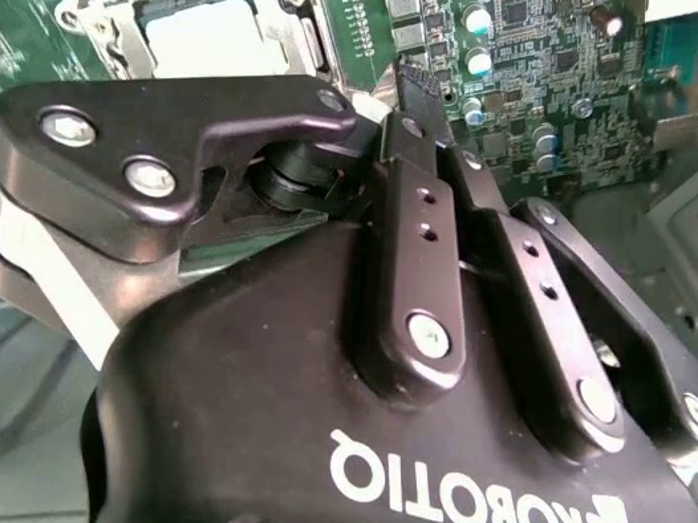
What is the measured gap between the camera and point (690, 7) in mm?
151

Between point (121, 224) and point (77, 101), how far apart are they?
22 millimetres

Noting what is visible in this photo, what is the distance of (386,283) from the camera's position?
6.8cm

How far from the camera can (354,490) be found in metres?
0.052

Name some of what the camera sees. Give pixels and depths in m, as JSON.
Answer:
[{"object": "cpu", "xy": [202, 33], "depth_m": 0.180}]

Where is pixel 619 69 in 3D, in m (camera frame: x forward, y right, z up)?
(0.192, 0.099, 0.070)

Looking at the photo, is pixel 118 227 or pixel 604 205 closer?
pixel 118 227

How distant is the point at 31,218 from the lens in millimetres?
72

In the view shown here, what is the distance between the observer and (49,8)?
184mm

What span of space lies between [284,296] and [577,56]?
0.559 ft

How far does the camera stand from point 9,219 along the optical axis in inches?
2.92

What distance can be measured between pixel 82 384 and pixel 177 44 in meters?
0.145

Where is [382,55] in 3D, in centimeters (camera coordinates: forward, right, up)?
(19.1, 1.2, 7.5)

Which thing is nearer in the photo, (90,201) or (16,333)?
(90,201)

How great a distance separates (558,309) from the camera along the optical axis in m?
0.078

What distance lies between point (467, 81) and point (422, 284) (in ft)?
0.489

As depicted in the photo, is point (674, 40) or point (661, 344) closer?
point (661, 344)

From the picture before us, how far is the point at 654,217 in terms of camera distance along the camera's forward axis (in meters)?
0.175
